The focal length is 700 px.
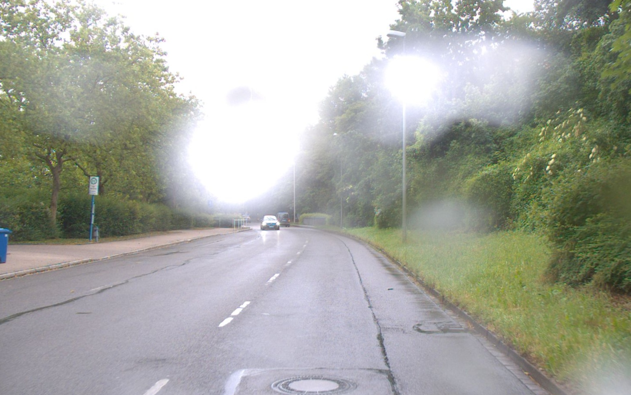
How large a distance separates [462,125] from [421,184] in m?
4.14

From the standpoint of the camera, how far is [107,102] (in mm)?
37365

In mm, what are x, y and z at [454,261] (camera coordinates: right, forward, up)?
(3496, 17448, -1521)

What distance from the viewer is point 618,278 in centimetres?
980

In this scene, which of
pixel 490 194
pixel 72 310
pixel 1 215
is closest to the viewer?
pixel 72 310

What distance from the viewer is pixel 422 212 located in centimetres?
4285

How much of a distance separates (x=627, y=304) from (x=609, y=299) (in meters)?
0.31

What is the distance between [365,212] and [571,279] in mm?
48965

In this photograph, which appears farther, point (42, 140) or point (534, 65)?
point (534, 65)

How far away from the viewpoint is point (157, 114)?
39.8m

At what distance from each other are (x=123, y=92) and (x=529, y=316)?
107ft

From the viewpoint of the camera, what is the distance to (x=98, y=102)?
35.4 meters

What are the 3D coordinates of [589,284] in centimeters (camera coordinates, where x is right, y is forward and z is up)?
(418, 1045, -127)

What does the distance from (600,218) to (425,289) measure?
4627mm

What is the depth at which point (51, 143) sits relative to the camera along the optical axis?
1603 inches

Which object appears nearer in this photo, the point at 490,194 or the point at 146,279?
the point at 146,279

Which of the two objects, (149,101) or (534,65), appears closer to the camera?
(149,101)

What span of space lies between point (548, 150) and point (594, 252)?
58.1 ft

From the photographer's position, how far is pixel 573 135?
26.8 metres

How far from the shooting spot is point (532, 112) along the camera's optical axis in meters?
39.5

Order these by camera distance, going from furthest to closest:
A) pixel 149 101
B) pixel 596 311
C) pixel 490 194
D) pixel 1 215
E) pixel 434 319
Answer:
1. pixel 149 101
2. pixel 1 215
3. pixel 490 194
4. pixel 434 319
5. pixel 596 311

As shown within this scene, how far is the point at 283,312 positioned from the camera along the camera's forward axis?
11.2m

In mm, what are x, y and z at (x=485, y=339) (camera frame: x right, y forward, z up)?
(2246, 9102, -1780)
